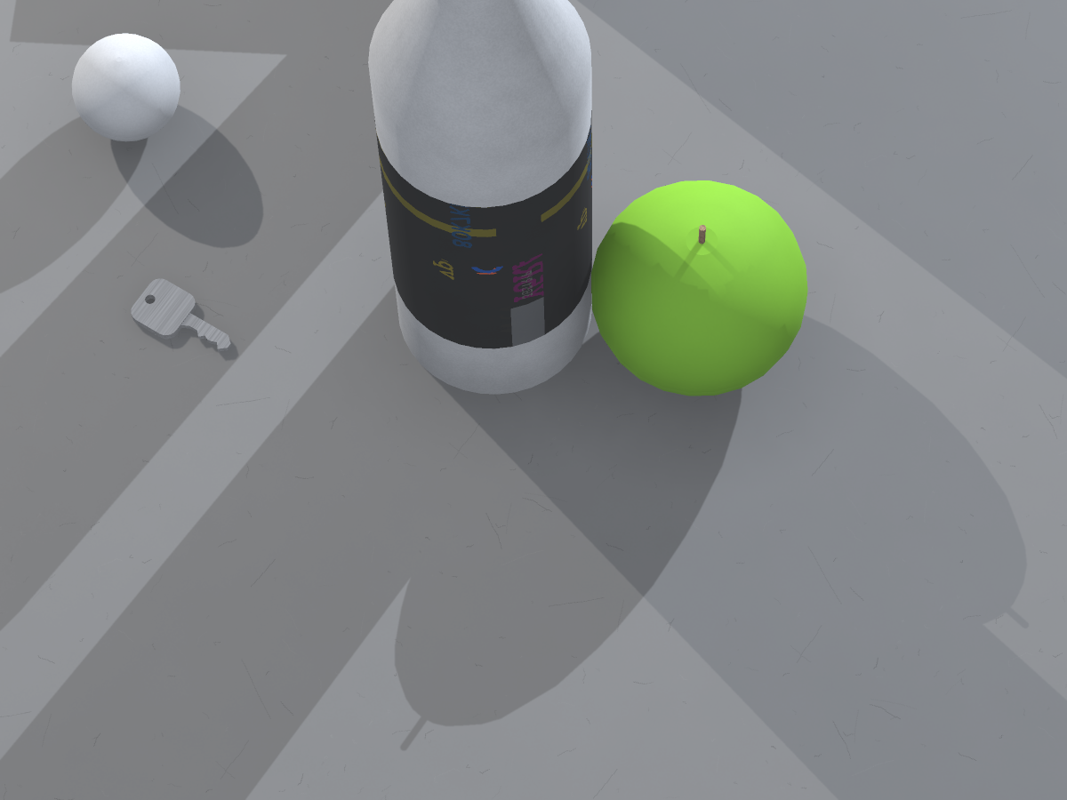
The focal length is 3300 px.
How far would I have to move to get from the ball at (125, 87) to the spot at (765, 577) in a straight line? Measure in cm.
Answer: 31 centimeters.
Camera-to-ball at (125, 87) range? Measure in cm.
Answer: 129 centimeters.
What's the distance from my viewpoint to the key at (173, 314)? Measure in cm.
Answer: 129 centimeters.
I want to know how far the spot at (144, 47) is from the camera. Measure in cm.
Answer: 130 centimeters.
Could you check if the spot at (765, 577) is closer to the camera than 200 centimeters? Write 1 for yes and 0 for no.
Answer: 1
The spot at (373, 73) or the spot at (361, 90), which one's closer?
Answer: The spot at (373, 73).
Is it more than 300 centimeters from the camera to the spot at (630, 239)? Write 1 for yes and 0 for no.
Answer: 0
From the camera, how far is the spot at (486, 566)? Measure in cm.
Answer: 124 centimeters.
